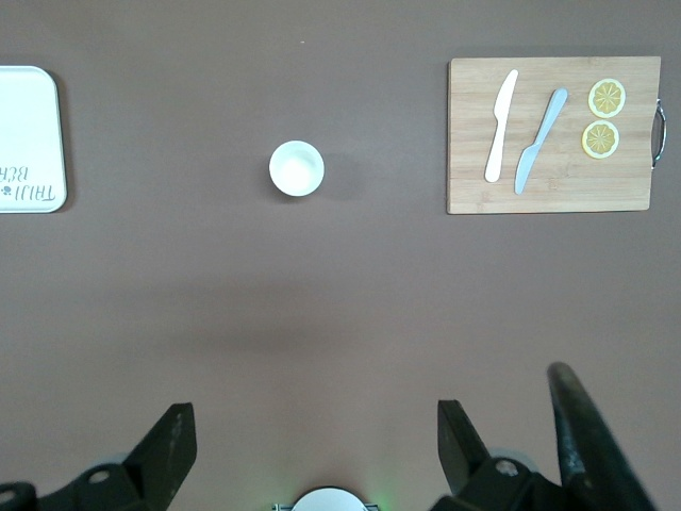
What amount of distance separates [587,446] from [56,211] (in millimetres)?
769

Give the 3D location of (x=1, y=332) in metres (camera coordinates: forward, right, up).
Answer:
(0.679, -0.569, -0.126)

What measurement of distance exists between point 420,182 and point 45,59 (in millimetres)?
612

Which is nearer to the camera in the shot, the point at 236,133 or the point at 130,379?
the point at 236,133

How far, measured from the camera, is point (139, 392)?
0.699m

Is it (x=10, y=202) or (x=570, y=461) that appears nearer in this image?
(x=570, y=461)

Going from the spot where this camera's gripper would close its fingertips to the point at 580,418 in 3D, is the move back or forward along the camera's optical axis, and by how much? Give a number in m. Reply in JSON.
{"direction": "back", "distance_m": 0.040}

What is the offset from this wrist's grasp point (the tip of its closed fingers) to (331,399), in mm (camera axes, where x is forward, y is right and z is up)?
(545, -9, -186)

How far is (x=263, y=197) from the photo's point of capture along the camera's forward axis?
2.173 feet

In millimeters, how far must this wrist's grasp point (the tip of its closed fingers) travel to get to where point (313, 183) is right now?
455

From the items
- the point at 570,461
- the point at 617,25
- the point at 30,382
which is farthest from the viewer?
the point at 30,382

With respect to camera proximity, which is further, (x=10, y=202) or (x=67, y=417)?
(x=67, y=417)

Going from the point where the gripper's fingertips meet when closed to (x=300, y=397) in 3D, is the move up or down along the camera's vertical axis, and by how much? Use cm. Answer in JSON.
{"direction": "down", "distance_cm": 18.2}

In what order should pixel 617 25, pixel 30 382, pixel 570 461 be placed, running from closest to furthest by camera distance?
1. pixel 570 461
2. pixel 617 25
3. pixel 30 382

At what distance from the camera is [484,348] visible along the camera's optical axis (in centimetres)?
70.4

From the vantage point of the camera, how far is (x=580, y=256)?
688 millimetres

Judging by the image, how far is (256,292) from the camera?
682 millimetres

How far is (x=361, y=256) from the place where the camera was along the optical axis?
67.8 centimetres

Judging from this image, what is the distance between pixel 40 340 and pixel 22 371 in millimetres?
64

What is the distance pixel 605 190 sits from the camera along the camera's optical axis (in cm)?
67.0

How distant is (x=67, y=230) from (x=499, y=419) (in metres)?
0.797

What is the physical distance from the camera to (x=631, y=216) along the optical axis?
26.83 inches

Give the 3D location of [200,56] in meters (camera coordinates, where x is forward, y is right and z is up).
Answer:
(0.632, -0.220, 0.310)

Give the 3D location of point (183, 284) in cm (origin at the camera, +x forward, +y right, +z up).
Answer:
(67.7, -26.3, -4.5)

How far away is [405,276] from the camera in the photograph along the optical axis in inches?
26.95

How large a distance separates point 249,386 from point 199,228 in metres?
0.281

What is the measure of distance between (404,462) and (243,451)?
0.939 ft
